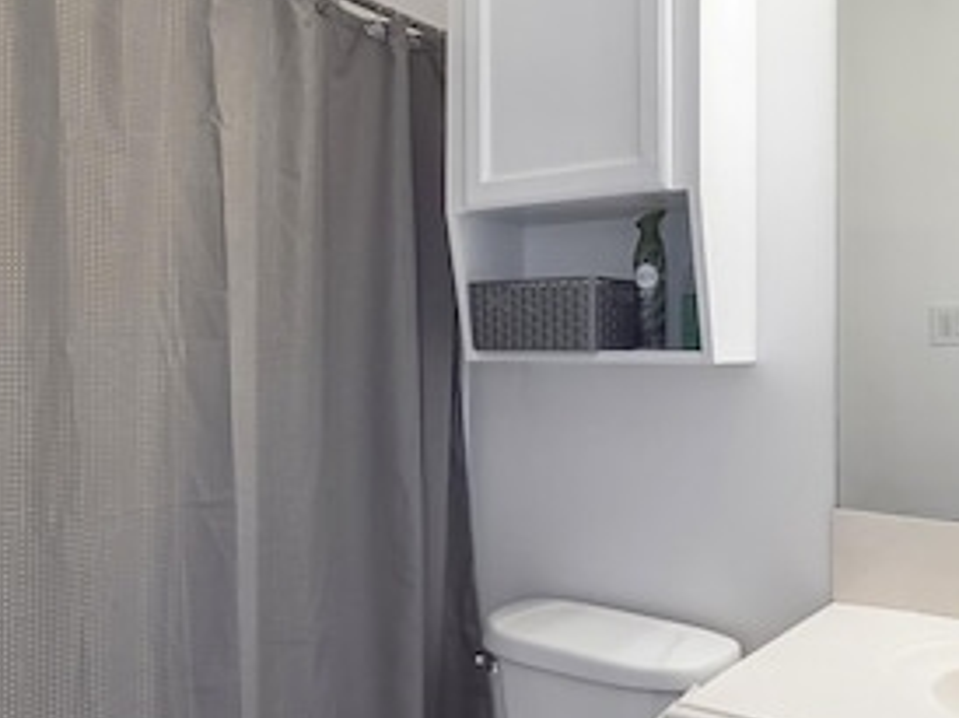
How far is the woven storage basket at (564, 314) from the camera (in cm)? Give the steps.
Opposite edges: (468, 318), (640, 312)
Actual span ≈ 28.4 cm
Span in the image = √((640 − 468)² + (318 − 312)²) = 172 px
Focal length ≈ 910 px
Depth = focal length × actual span ÷ span in the image = 910 × 28.4 ÷ 172 = 150.3 cm
